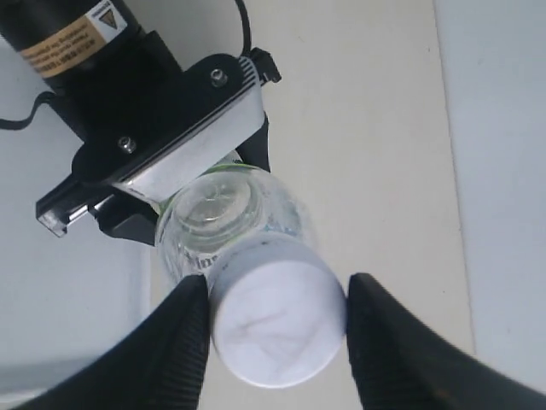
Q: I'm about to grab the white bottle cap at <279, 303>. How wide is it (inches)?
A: I'd put it at 1.4 in.
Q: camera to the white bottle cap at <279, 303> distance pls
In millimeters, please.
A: I'd estimate 102 mm.
